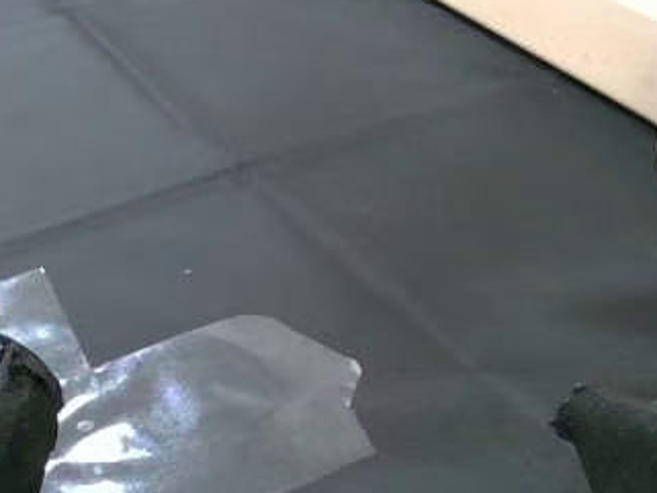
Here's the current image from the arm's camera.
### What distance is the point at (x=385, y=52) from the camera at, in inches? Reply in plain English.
Seen from the camera, the point at (x=385, y=52) lies at a depth of 14.2 in.

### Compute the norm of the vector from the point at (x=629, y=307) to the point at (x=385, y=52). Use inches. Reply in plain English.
The distance of the point at (x=629, y=307) from the point at (x=385, y=52) is about 7.0 in.

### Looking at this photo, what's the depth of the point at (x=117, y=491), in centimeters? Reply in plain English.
Measured from the camera, the point at (x=117, y=491) is 17.3 cm away.

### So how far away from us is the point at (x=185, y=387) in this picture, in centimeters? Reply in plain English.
The camera is separated from the point at (x=185, y=387) by 19.9 cm.

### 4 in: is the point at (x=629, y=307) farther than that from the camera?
Yes.

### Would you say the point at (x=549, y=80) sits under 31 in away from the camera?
Yes.

